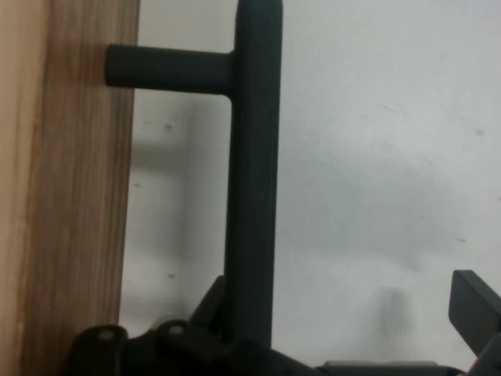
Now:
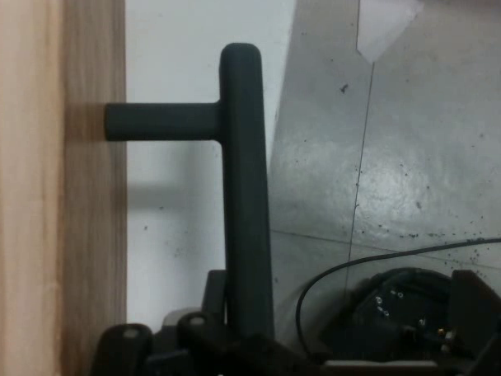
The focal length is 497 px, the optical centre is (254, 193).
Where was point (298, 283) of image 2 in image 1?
hidden
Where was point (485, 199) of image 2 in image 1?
out of view
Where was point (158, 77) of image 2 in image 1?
[500, 38]
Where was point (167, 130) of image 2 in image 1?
moved
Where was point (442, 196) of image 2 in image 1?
out of view
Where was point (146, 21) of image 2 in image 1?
out of view
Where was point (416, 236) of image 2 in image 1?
out of view
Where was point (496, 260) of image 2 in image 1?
out of view
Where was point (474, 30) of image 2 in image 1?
out of view
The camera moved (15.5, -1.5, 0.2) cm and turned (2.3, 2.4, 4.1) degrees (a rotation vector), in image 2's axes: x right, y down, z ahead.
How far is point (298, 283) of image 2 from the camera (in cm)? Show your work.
Same point in image 1: hidden, so can't triangulate
Depth ~ 80.5 cm
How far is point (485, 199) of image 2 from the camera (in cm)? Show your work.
Same point in image 1: out of view, so can't triangulate
Depth ~ 84.8 cm
